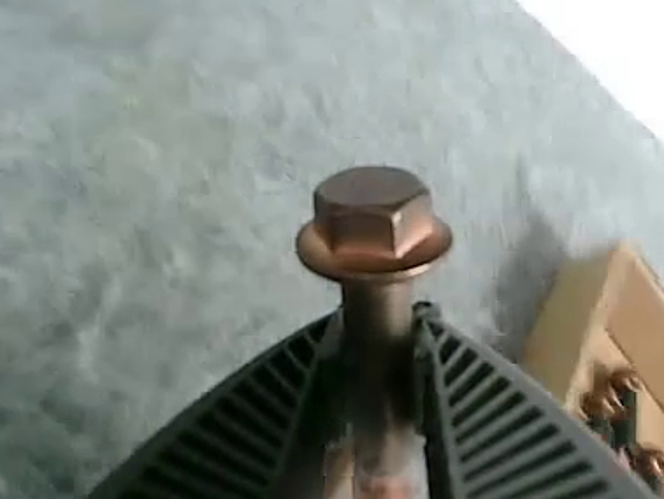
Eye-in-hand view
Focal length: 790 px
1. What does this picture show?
A robot gripper with dark ribbed fingers holds a copper-coloured hex flange bolt above a mottled grey surface, with a wooden box of more metal parts at the right.
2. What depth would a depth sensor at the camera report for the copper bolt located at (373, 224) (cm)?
10.8
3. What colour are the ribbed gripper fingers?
The ribbed gripper fingers are dark grey to black.
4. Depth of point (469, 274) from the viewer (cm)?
38.8
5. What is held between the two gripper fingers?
A bolt with a hexagonal head is between the two gripper fingers.
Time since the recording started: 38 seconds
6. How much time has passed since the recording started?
38 seconds
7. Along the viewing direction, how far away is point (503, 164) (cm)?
45.6
